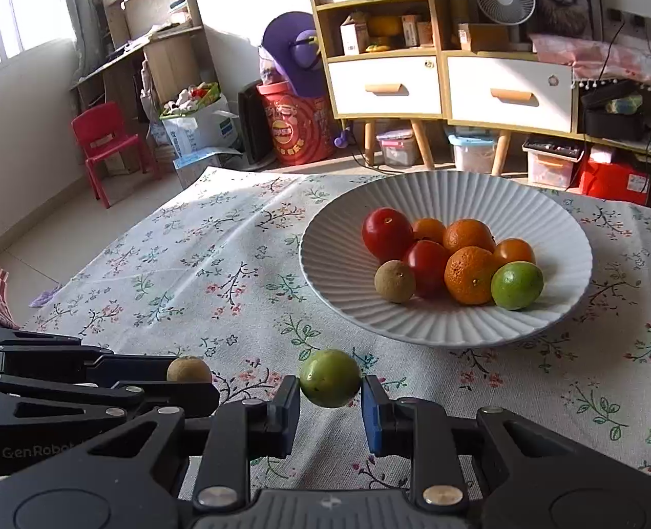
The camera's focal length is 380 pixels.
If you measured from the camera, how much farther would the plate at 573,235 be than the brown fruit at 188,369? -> I'd say 2.4 in.
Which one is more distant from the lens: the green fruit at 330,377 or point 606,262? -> Point 606,262 is more distant.
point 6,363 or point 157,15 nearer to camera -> Point 6,363 is in front.
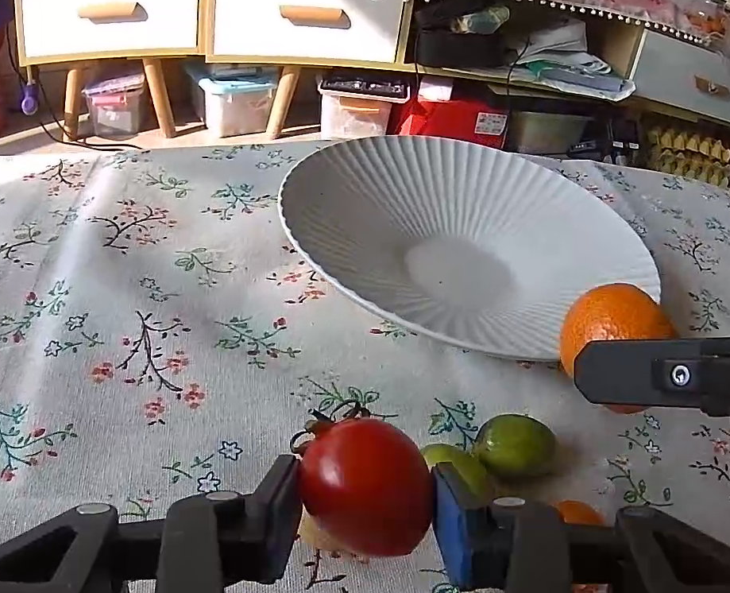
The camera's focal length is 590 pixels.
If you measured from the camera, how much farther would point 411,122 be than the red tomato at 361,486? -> I'd say 42.3 in.
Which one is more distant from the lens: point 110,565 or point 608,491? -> Point 608,491 is more distant.
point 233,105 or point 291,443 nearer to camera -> Point 291,443 is in front.
